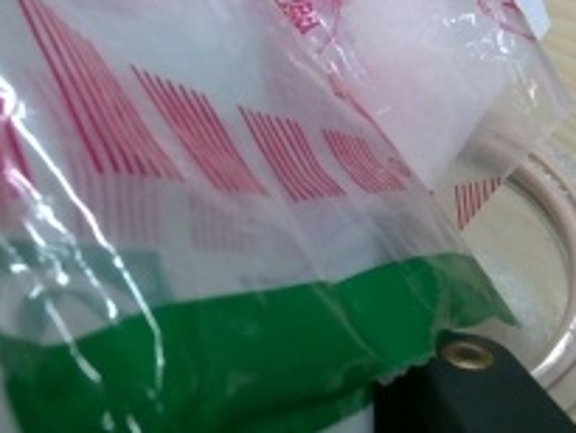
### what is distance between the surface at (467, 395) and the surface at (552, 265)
Somewhere around 2.2 inches.

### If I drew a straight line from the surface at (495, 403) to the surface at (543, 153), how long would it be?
approx 2.3 inches

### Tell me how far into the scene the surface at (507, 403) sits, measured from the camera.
2.6 inches, roughly.

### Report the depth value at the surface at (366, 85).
It's 4.7 inches away.

